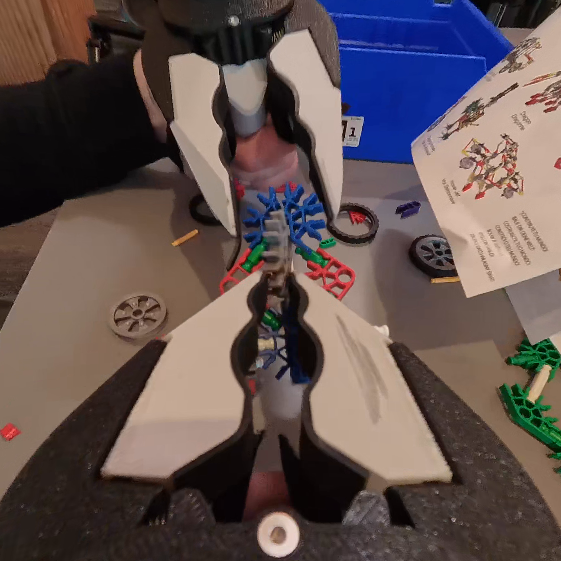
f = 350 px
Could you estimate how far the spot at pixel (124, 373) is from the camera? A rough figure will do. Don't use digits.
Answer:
eight centimetres
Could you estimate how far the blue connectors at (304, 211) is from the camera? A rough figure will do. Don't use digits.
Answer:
sixteen centimetres
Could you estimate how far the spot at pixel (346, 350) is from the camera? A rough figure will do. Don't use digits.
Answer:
nine centimetres
